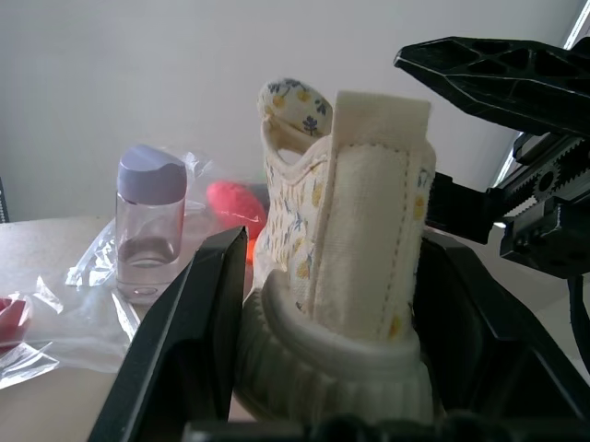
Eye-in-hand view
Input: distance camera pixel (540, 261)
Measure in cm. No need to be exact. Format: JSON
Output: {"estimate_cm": 13}
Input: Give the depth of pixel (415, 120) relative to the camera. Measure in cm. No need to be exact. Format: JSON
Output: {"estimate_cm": 6}
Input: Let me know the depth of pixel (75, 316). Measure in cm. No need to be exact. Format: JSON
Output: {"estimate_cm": 26}
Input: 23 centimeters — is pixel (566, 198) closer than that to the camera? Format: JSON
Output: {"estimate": true}
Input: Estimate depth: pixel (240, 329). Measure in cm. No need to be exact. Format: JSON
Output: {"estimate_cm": 8}
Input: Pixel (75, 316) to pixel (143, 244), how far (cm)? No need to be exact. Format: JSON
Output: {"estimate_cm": 7}
